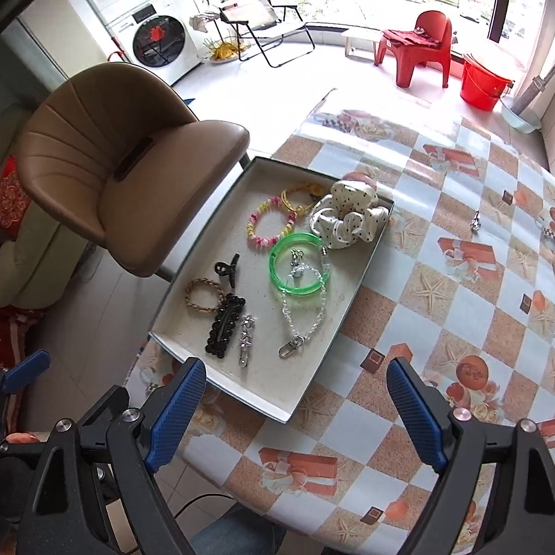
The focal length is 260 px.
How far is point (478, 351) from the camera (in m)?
0.27
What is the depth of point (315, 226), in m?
0.32
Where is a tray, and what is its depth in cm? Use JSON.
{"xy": [272, 384], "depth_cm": 29.7}
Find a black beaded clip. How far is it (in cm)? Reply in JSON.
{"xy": [229, 309], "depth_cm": 31.7}
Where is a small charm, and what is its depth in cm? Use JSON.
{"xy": [249, 322], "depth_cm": 31.2}
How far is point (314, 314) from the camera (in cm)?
31.1
